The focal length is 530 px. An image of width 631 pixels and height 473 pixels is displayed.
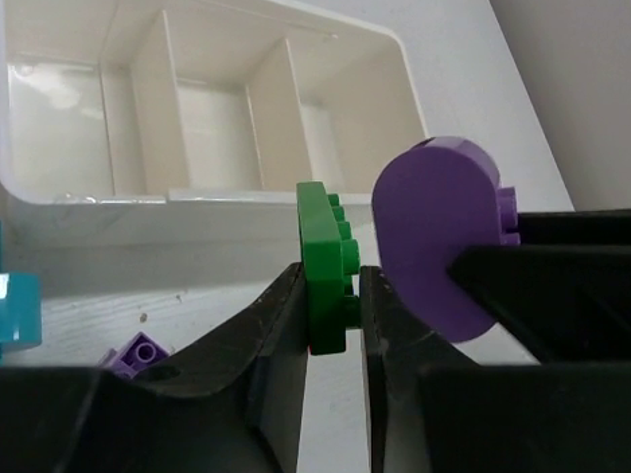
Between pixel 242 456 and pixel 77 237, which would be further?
pixel 77 237

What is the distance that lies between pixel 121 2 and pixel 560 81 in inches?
23.75

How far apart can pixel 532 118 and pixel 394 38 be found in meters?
0.36

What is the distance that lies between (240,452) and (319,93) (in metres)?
0.41

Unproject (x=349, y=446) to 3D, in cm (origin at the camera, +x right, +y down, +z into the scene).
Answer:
(2.4, 14.6, 37.0)

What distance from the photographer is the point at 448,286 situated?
0.16 meters

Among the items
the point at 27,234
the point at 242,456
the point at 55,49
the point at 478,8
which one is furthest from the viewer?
the point at 478,8

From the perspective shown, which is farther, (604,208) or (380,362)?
(604,208)

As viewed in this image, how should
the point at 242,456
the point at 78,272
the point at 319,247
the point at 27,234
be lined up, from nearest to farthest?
the point at 242,456 < the point at 319,247 < the point at 27,234 < the point at 78,272

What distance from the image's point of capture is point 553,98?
70.8 cm

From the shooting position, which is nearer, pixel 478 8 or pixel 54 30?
pixel 54 30

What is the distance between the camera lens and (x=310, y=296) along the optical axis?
0.431 ft

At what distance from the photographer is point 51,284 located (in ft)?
0.99

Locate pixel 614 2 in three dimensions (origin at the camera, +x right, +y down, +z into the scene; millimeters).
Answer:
(382, -301, 628)

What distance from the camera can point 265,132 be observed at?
39.0cm

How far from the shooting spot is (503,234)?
0.15 m

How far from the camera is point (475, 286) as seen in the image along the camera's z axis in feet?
0.49

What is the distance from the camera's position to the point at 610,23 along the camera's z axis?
635 mm

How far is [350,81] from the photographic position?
16.69 inches

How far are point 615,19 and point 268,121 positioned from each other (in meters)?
0.52

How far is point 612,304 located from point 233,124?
1.031 feet

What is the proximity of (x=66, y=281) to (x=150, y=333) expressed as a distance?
0.179 feet

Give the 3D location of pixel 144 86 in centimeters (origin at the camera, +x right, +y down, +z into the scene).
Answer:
(-10.8, -9.5, 34.1)
